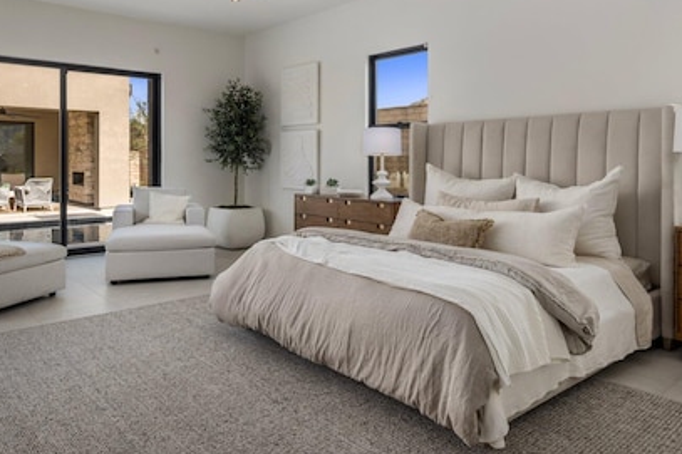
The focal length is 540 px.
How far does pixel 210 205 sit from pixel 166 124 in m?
1.24

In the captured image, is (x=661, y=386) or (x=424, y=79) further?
(x=424, y=79)

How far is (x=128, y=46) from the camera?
6464 millimetres

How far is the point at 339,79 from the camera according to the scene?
6.11 m

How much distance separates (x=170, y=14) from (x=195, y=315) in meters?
4.10

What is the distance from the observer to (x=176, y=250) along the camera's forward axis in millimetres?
5096

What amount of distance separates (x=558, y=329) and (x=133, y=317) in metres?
2.86

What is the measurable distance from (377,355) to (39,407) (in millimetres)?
1585

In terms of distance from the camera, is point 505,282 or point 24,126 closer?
point 505,282

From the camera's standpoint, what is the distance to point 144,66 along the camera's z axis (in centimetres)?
664

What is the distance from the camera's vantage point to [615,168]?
371 cm

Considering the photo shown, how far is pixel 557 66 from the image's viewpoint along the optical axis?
4.27 meters

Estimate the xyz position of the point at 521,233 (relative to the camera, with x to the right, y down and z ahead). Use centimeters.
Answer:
(109, 3, 337)

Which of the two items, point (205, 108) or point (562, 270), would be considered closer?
point (562, 270)

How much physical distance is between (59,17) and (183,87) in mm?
1659

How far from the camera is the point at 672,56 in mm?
3675

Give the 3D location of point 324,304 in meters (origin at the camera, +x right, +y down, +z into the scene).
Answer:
(-0.09, 0.40, 2.85)

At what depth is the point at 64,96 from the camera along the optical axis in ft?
20.6

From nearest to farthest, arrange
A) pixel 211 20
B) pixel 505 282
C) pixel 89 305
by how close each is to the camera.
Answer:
pixel 505 282
pixel 89 305
pixel 211 20

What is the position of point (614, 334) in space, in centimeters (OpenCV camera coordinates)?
(144, 56, 301)

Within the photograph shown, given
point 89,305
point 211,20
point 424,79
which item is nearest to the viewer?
point 89,305

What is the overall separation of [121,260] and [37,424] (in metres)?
2.73

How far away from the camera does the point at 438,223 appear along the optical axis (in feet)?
11.9
